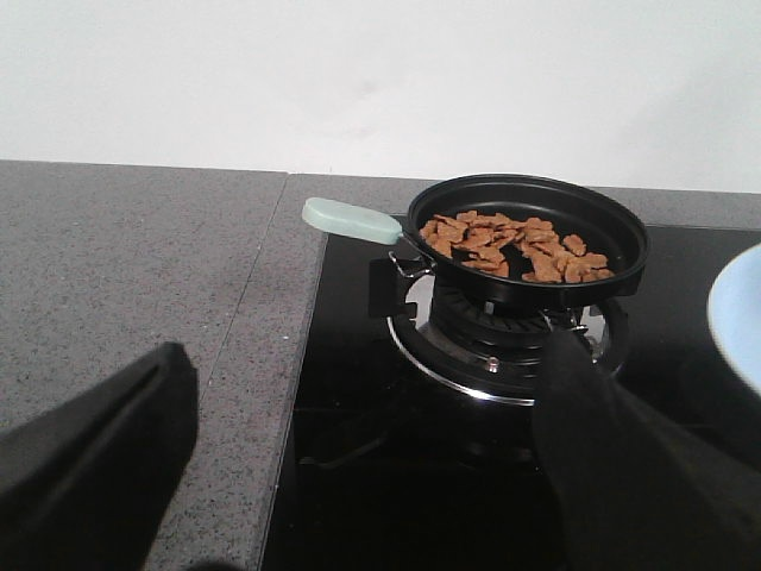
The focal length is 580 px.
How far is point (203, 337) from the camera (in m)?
0.434
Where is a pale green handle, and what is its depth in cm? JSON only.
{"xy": [334, 217], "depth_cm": 34.7}
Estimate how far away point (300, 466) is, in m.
0.337
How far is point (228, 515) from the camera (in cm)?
31.3
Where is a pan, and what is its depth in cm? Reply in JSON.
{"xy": [611, 231], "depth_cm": 43.9}
